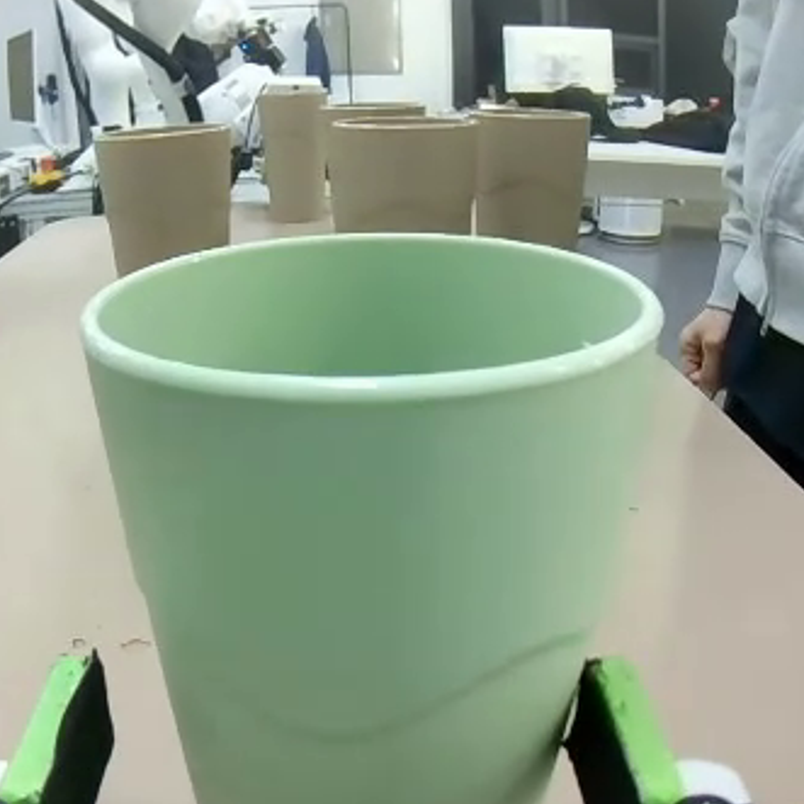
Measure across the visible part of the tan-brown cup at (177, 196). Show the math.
True size ≈ 7.8 cm
Edge pixels: (105, 205), (228, 190)
Apparent size = √((228 - 105)² + (205 - 190)²) = 124 px
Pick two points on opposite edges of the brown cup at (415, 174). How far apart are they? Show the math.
True size ≈ 8.4 cm
Edge pixels: (330, 173), (474, 176)
Apparent size = √((474 - 330)² + (176 - 173)²) = 144 px
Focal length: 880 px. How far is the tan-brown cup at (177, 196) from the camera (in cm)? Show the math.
Depth = focal length × true size / apparent size = 880 × 7.8 / 124 = 55.4 cm
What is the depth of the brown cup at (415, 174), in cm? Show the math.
Depth = focal length × true size / apparent size = 880 × 8.4 / 144 = 51.3 cm
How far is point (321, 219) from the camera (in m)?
1.055
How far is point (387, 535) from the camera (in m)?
0.083
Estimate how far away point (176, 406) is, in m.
0.084
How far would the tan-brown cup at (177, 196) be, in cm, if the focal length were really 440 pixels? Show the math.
Depth = focal length × true size / apparent size = 440 × 7.8 / 124 = 27.7 cm
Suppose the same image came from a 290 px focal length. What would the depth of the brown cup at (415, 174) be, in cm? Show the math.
Depth = focal length × true size / apparent size = 290 × 8.4 / 144 = 16.9 cm
